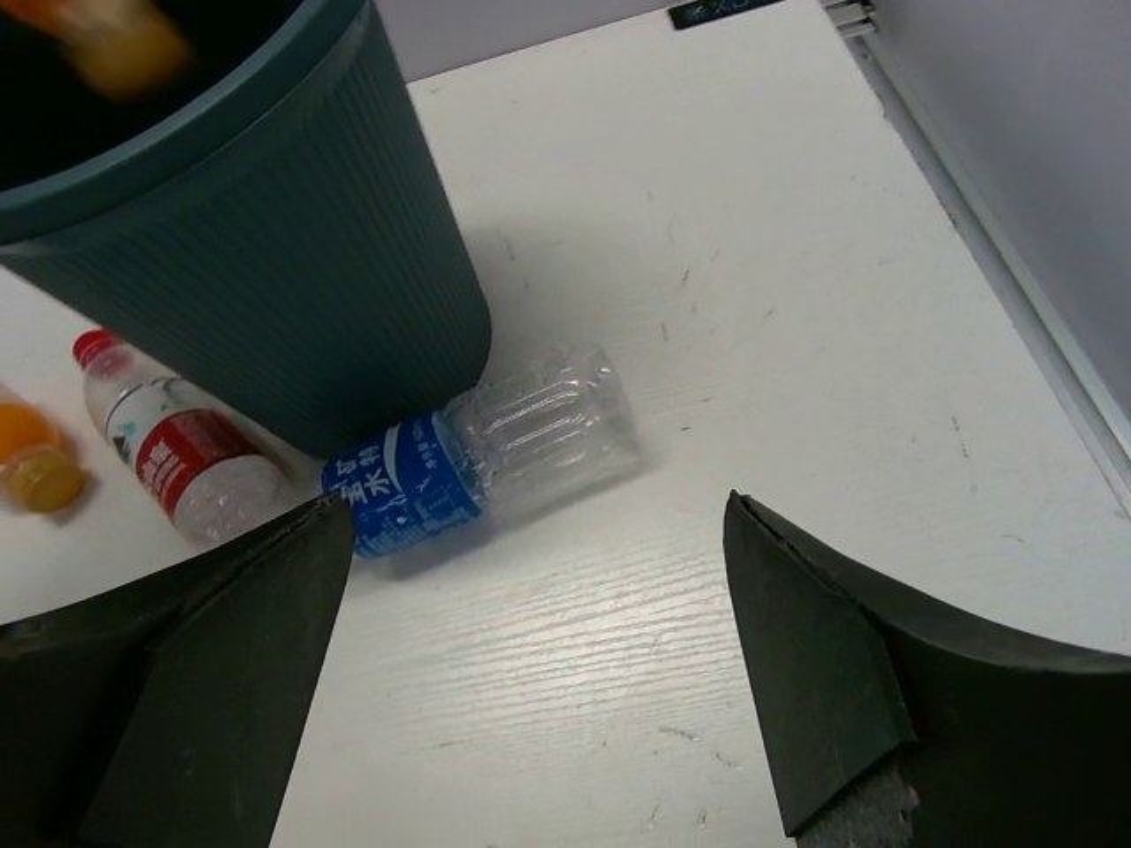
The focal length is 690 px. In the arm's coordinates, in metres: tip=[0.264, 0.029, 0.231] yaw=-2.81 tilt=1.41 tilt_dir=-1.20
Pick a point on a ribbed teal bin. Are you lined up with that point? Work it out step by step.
Ribbed teal bin: at (265, 239)
Where the gripper would land if lowered vertically: (656, 686)
Error right in the image ≈ -0.118 m
Error up in the image ≈ 0.135 m
Image right, in the arm's axes = (cos(yaw), sin(yaw)) = (cos(-2.81), sin(-2.81)) = (-0.946, -0.326)
Image up, in the arm's axes = (-sin(yaw), cos(yaw)) = (0.326, -0.946)
Move = error right * image right + error up * image up = -0.118 * (-0.946, -0.326) + 0.135 * (0.326, -0.946) = (0.156, -0.089) m
Target = tip + move = (0.264, 0.029) + (0.156, -0.089) = (0.420, -0.060) m
Distance to move = sqrt(0.156^2 + (-0.089)^2) = 0.180 m
Lined up (within 0.02 m)? 0.180 >= 0.02, so no
